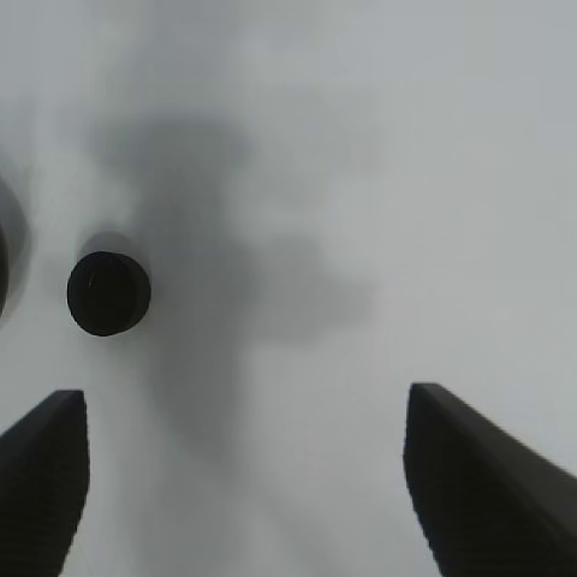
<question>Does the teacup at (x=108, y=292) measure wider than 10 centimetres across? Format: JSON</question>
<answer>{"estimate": false}</answer>
